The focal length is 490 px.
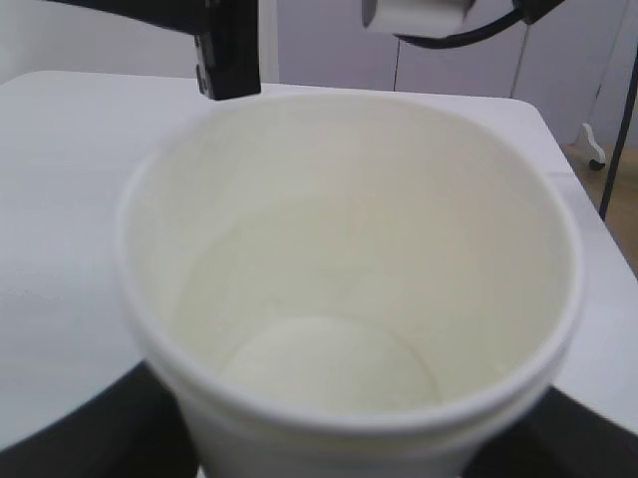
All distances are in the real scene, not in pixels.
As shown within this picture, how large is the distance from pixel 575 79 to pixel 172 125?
1.656 meters

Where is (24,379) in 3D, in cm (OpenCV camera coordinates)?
(-13.3, 7.1, 22.3)

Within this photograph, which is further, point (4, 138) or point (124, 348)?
point (4, 138)

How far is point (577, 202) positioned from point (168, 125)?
1.159 feet

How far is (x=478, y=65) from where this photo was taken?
5.390ft

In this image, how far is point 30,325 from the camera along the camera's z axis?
251mm

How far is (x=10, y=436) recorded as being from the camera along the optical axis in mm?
200

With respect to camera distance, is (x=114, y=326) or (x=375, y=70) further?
(x=375, y=70)

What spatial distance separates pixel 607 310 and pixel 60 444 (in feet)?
0.921

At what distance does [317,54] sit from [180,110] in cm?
115.9

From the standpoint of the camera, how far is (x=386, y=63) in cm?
159.5

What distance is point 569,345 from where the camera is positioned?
0.240 meters

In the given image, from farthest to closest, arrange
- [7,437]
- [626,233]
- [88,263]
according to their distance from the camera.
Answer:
[626,233] > [88,263] > [7,437]

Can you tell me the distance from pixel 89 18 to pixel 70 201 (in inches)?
14.03

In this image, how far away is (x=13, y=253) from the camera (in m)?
0.299

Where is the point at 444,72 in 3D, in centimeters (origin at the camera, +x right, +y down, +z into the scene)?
(41.6, -50.2, 164.1)

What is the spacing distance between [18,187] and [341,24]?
52.21 inches

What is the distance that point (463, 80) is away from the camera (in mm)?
1669

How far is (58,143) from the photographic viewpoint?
0.427 m

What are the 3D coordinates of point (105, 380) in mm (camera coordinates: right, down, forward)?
(-96, 71, 222)

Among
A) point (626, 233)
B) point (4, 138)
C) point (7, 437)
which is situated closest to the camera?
point (7, 437)

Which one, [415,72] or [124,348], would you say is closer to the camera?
[124,348]

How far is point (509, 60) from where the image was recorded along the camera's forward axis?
1644 mm
